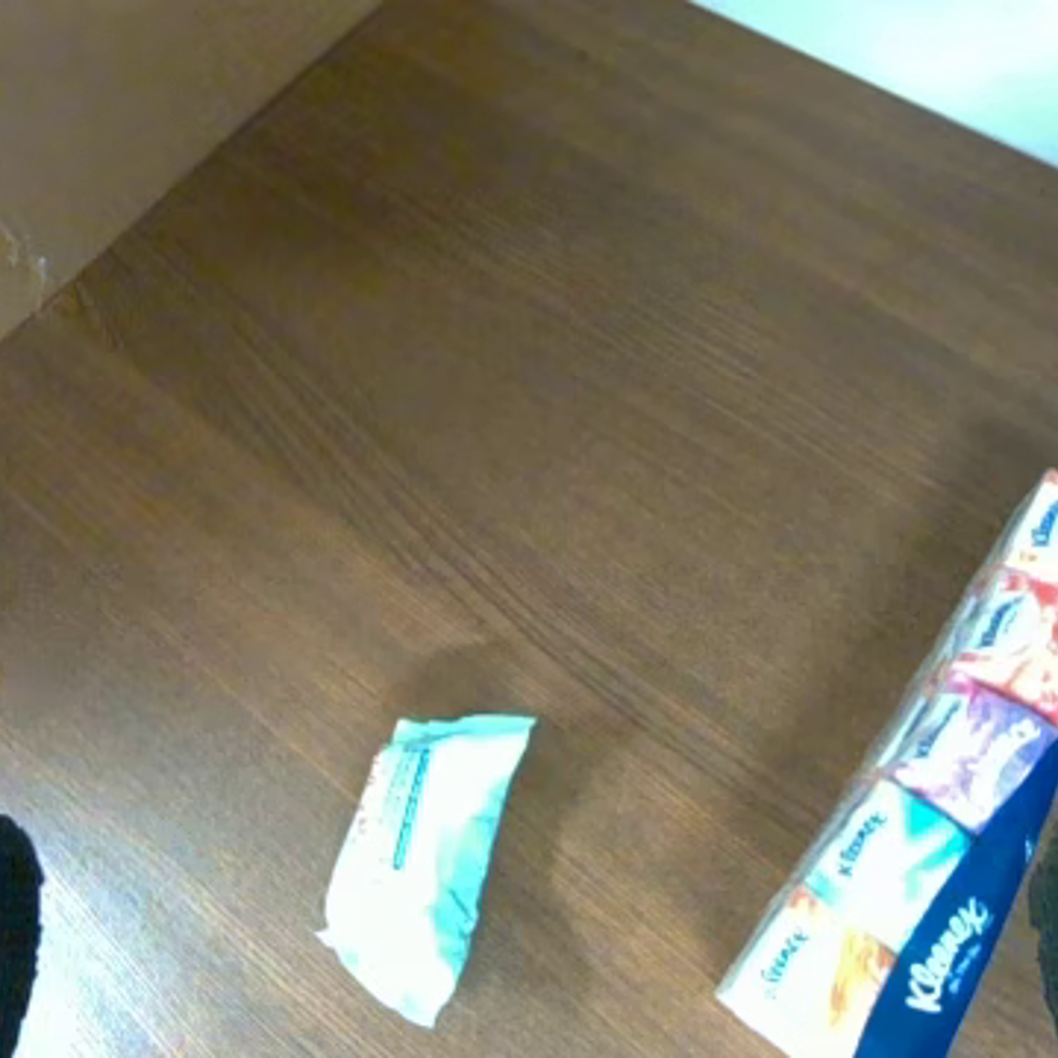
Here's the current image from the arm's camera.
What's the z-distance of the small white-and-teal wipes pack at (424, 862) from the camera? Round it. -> about 15 in
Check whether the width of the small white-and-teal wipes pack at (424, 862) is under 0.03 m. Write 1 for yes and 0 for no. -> 0
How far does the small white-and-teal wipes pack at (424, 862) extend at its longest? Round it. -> about 4 in
